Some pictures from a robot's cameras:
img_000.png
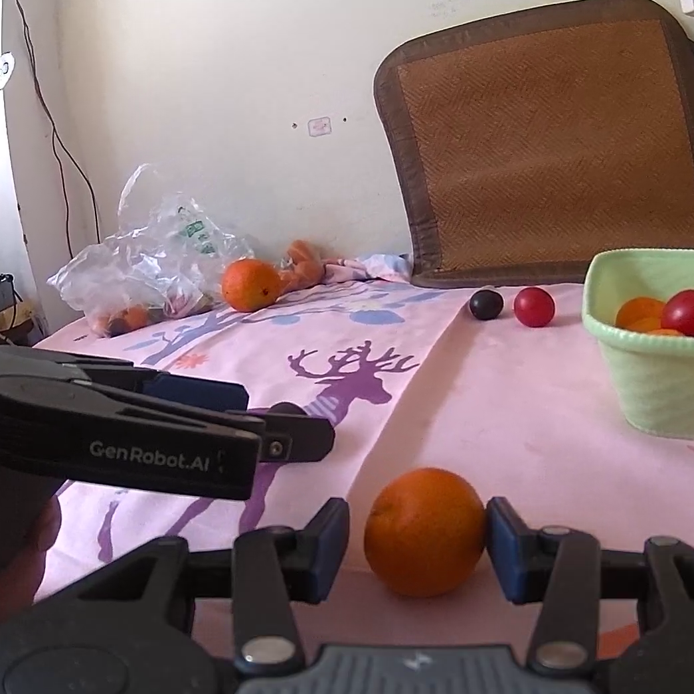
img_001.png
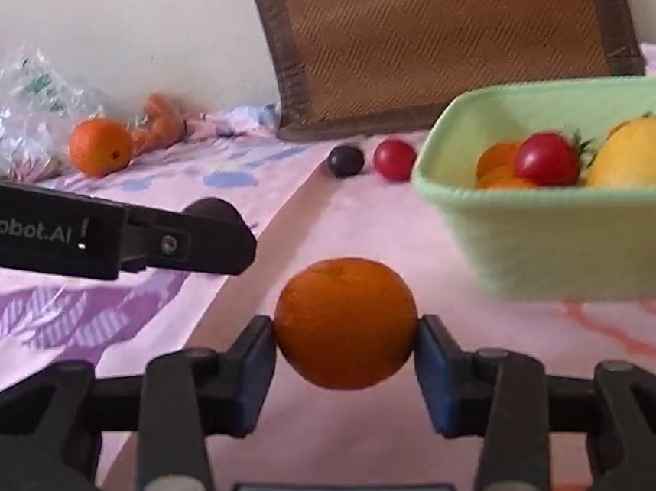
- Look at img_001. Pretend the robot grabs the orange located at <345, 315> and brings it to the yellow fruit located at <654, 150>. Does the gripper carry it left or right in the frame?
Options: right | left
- right
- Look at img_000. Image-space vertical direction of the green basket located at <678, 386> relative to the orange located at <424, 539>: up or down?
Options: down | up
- up
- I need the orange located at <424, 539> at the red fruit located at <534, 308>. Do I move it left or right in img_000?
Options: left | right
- right
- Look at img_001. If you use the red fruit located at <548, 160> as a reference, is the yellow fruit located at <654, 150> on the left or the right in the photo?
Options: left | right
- right
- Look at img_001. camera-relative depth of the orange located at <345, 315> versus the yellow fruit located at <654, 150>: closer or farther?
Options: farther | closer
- closer
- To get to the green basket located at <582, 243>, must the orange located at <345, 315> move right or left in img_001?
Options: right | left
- right
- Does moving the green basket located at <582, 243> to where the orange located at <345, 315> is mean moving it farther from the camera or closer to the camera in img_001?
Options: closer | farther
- closer
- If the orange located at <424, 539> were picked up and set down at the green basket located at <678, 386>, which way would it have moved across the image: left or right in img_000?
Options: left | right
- right
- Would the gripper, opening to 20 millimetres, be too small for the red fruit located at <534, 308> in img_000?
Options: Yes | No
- Yes
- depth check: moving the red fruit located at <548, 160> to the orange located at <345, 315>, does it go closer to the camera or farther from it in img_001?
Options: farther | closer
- closer
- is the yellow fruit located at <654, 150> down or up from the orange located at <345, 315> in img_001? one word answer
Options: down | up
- up
